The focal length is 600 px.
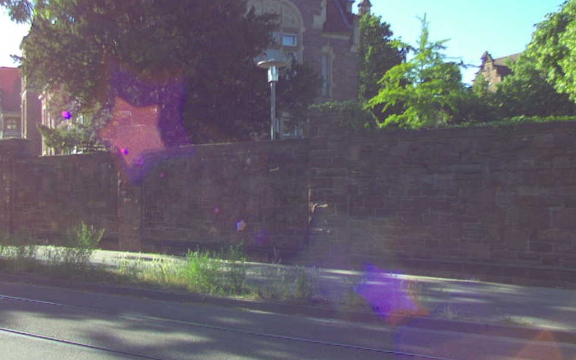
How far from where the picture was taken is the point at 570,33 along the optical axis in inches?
639

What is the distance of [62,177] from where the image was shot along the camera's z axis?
560 inches

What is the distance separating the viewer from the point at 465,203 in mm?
9749

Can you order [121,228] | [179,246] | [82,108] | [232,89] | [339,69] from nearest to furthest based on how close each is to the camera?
1. [179,246]
2. [121,228]
3. [232,89]
4. [82,108]
5. [339,69]

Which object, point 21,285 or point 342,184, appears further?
point 342,184

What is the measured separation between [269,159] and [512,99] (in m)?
69.4

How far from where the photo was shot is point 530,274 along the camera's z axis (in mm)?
9245

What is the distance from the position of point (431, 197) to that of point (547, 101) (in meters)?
67.8

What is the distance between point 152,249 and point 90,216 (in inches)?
83.2

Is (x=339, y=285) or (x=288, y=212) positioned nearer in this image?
(x=339, y=285)

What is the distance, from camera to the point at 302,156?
1103 centimetres

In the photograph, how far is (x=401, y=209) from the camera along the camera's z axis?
10214 mm

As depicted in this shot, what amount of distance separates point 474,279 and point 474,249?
1.41 ft

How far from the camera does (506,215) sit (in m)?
9.46

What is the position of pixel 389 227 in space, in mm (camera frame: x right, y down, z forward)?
(1634, 759, 10303)

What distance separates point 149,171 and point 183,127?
19.9 feet

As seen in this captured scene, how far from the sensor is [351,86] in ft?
129

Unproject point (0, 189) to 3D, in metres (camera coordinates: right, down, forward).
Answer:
(-7.82, 0.25, 15.28)

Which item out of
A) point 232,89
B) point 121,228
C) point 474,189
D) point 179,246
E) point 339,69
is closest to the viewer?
point 474,189

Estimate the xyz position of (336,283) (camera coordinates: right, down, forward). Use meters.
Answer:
(0.67, 1.49, 9.05)

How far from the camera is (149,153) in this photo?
1284 centimetres

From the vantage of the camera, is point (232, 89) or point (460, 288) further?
point (232, 89)

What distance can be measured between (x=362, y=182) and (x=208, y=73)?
7.65 meters
